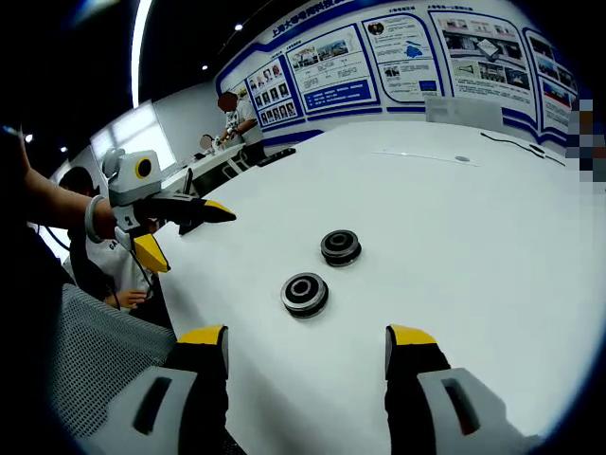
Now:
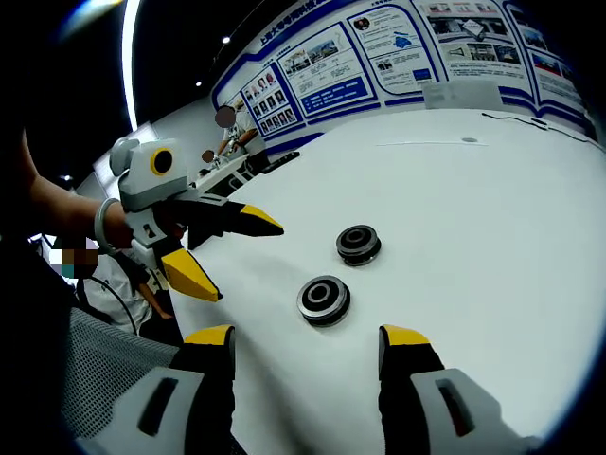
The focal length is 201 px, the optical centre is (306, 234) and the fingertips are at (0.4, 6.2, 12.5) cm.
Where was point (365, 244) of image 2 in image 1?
[347, 247]
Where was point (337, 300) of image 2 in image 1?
[316, 295]
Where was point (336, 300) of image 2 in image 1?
[316, 295]
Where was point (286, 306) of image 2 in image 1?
[270, 296]
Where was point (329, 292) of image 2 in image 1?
[310, 287]
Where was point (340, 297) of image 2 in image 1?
[319, 292]
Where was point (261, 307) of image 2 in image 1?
[247, 295]
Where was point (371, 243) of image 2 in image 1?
[352, 247]
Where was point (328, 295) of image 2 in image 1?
[308, 290]
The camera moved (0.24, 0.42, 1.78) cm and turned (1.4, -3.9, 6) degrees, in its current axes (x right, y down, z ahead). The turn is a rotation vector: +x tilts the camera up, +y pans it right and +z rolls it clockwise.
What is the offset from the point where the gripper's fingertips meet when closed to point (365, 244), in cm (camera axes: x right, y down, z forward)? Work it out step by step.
Match in image 1: (347, 247)
Lens distortion: small
Without the rotation = (347, 247) rotated by (-1.4, 3.9, -6) degrees = (363, 247)
Disparity in y = 247 − 244 = 3 px, too small to triangulate
Estimated depth ≈ 17.8 cm
Right of the camera ≈ 5.4 cm
Down from the camera ≈ 0.9 cm
Offset = (right, down, depth) − fingertips = (5.4, 0.9, 17.8) − (0.4, 6.2, 12.5) = (5.0, -5.3, 5.3) cm
Would closing now pinch that exact spot? no
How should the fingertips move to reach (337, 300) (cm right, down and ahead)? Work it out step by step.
Match in image 1: (316, 295)
Lens distortion: small
Without the rotation = (316, 295) rotated by (-1.4, 3.9, -6) degrees = (337, 299)
Disparity in y = 299 − 300 = -1 px, too small to triangulate
Estimated depth ≈ 14.3 cm
Right of the camera ≈ 2.3 cm
Down from the camera ≈ 5.0 cm
Offset = (right, down, depth) − fingertips = (2.3, 5.0, 14.3) − (0.4, 6.2, 12.5) = (1.9, -1.2, 1.8) cm
Would closing now pinch that exact spot? no
